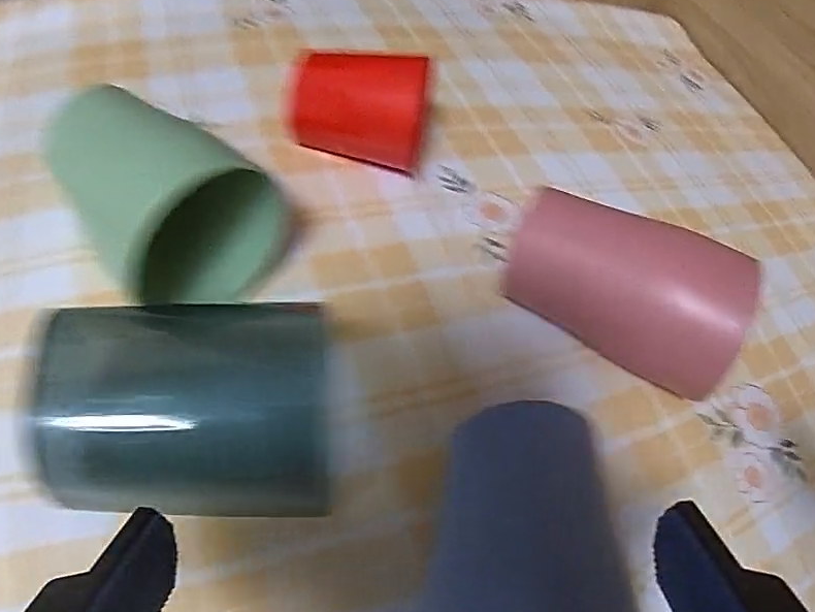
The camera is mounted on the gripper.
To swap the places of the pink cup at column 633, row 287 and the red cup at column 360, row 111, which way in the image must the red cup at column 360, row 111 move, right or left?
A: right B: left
A
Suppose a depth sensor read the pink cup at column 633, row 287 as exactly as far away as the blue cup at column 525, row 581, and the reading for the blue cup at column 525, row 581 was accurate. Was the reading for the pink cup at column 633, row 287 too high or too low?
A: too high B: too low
B
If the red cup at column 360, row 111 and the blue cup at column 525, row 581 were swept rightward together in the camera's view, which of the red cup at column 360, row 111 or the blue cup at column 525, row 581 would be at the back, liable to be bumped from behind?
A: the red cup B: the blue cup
A
